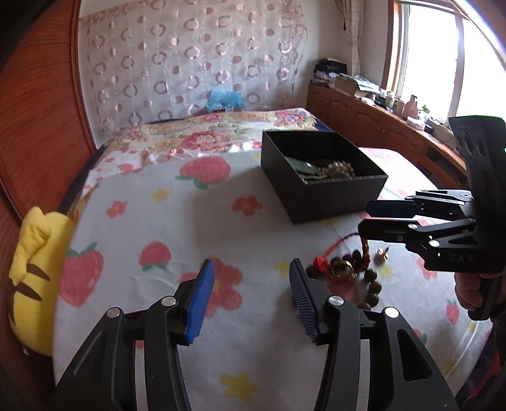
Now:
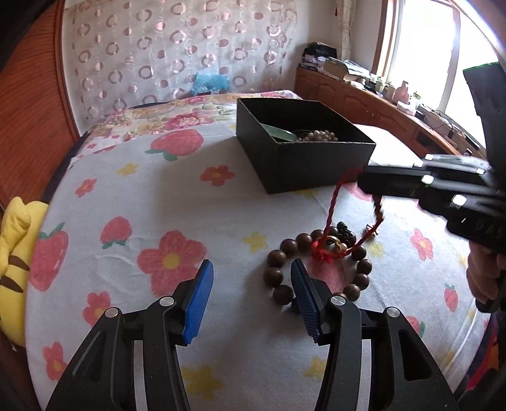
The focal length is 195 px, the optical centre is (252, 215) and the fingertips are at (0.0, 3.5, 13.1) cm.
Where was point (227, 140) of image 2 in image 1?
[252, 170]
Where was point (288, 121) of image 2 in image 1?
[309, 151]
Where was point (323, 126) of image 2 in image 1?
[341, 157]
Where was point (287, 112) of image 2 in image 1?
[308, 142]
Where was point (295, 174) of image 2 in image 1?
[317, 207]
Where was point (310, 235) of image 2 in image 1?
[330, 261]
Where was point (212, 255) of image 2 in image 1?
[247, 279]
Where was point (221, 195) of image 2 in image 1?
[252, 225]
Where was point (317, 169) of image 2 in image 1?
[336, 203]
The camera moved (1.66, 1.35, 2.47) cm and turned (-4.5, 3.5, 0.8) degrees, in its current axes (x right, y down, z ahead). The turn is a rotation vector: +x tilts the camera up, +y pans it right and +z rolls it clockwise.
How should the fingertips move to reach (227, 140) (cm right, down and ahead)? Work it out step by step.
In image 1: (252, 170)
Lens distortion: too large to triangulate
Depth by eye: about 25.0 cm
Right of the camera: about -3.5 cm
Down from the camera: about -10.1 cm
Offset = (right, down, depth) - fingertips = (-3.5, -10.1, 25.0) - (0.0, 3.5, 13.1) = (-3.5, -13.6, 11.9) cm
Would closing now pinch that exact spot? no
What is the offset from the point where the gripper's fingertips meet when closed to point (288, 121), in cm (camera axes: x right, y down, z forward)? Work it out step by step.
In image 1: (309, 151)
Lens distortion: too large to triangulate
Depth by eye: about 25.4 cm
Right of the camera: about 5.2 cm
Down from the camera: about -13.5 cm
Offset = (right, down, depth) - fingertips = (5.2, -13.5, 25.4) - (0.0, 3.5, 13.1) = (5.2, -17.0, 12.3) cm
Would closing now pinch that exact spot? no
